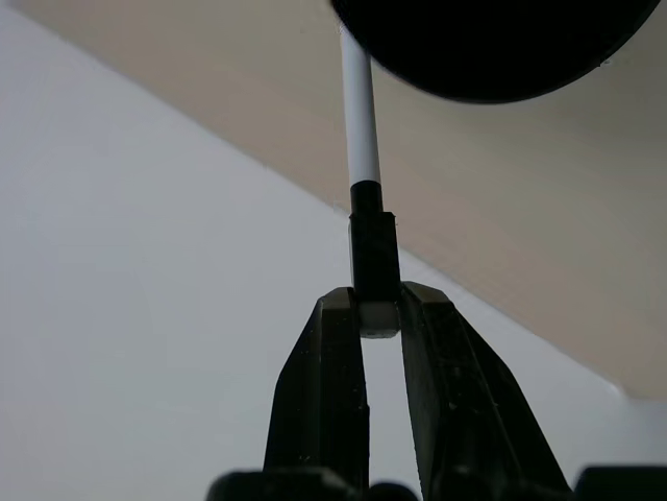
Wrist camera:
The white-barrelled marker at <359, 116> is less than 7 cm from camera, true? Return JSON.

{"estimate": false}

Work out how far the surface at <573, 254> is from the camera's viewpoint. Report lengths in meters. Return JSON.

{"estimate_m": 0.37}

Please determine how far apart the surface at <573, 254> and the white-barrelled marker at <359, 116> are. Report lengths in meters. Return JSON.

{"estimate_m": 0.33}

